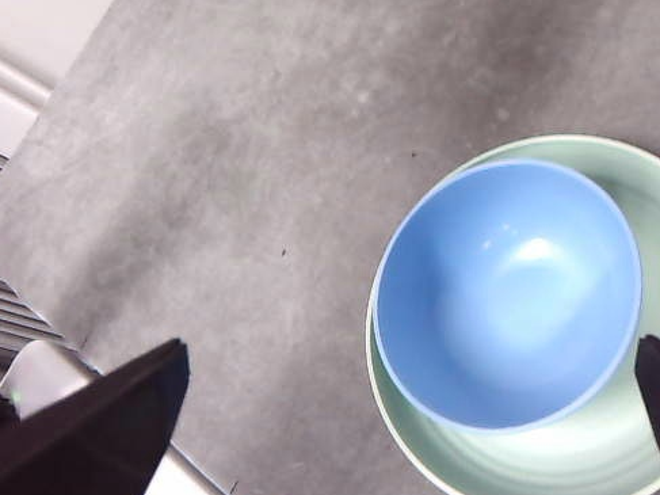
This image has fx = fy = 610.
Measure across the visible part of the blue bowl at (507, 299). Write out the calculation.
Physical size ~ 12.9 cm
Opposite edges: (507, 162), (507, 430)
Size in pixels = 430 - 162 = 268 px
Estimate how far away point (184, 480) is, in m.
0.41
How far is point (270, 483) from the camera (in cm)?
37.5
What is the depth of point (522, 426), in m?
0.26
